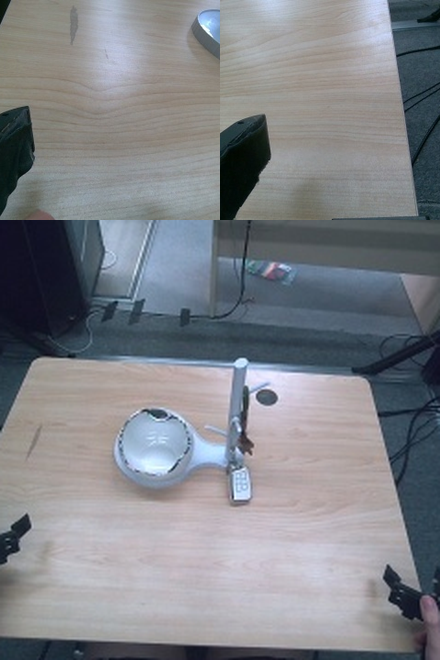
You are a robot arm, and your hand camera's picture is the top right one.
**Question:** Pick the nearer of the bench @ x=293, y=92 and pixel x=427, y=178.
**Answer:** The bench @ x=293, y=92.

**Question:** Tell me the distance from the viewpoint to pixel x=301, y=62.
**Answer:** ~173 mm.

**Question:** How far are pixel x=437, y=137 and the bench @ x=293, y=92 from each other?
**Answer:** ~731 mm.

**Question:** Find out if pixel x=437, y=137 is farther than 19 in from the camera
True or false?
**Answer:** True.

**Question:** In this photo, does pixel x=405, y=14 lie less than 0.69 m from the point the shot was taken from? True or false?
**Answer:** False.

